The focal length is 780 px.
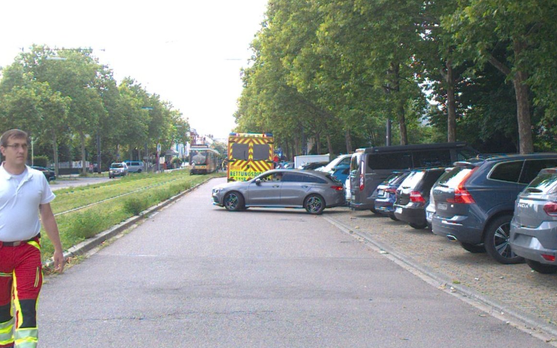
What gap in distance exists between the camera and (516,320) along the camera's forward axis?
799 centimetres

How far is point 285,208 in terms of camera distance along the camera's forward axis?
94.9 ft

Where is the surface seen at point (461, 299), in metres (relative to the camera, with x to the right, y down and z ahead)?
(2.19, 1.44, 9.23)

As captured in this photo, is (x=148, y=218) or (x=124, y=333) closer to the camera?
(x=124, y=333)

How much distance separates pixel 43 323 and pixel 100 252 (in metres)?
8.20

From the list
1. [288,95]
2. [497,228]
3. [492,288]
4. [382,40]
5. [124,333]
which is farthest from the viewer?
[288,95]

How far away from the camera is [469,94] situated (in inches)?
1569

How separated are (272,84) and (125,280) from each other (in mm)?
54807

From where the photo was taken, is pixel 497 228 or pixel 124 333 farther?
pixel 497 228

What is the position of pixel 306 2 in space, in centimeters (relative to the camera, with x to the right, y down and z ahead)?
(103, -603, 2871)

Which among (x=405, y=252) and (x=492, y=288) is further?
(x=405, y=252)

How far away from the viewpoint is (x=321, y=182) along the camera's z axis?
26.1 m

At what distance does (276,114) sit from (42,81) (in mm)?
26419

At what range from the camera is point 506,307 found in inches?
338

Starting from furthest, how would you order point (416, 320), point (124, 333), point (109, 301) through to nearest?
point (109, 301) > point (416, 320) > point (124, 333)

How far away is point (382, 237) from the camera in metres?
17.0

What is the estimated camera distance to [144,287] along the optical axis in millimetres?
9979

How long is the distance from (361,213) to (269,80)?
134 feet

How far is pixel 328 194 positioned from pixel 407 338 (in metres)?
19.0

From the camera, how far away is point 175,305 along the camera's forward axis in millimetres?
8793

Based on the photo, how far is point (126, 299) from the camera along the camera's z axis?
917 cm

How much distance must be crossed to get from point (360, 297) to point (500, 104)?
88.6ft

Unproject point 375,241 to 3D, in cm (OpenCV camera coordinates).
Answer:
(202, 134, 1615)
